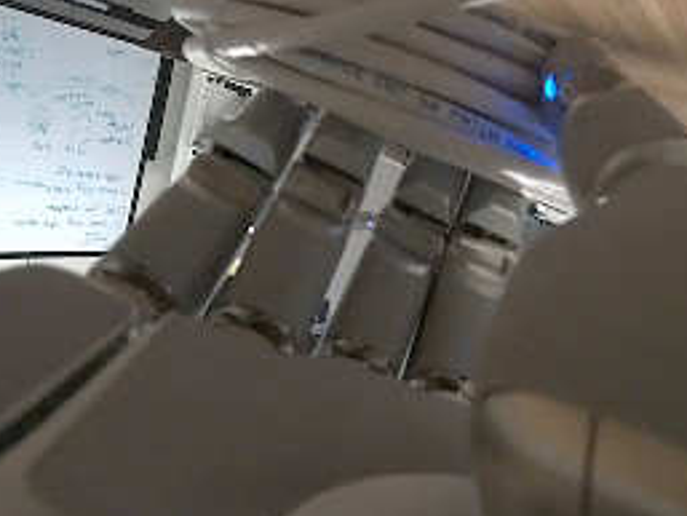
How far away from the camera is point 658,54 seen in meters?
0.39

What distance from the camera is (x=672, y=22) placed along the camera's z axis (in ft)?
1.03

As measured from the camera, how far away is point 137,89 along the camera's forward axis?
236.4 cm

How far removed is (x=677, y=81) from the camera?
1.503 ft
